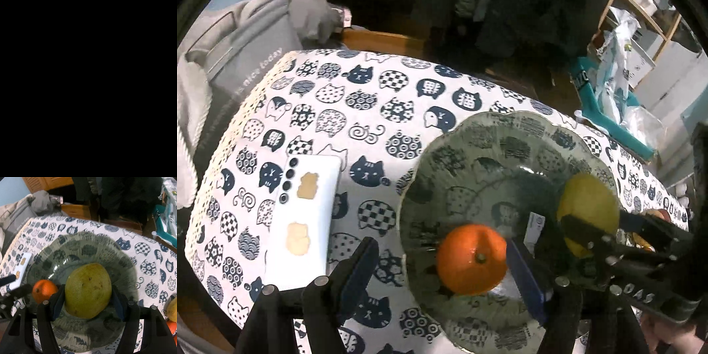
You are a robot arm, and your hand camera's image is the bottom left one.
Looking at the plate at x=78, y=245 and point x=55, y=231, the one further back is point x=55, y=231.
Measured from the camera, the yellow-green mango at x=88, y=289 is 0.083 m away.
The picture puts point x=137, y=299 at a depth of 0.130 m.
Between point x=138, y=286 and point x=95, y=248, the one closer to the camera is point x=138, y=286.
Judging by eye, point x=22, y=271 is 0.229 m from the camera.
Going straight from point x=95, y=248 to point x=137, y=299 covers 0.153 m.
